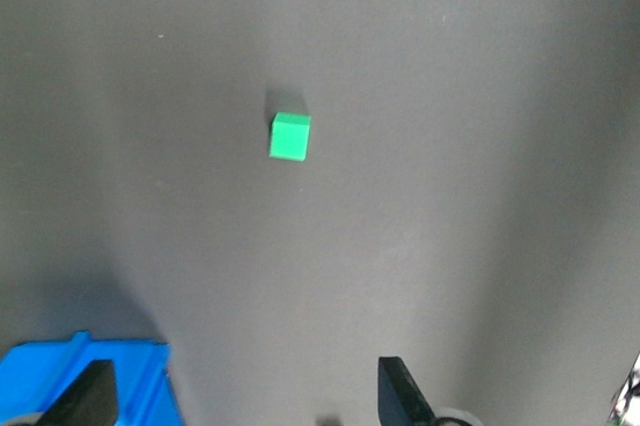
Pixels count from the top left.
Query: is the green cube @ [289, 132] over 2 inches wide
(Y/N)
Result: N
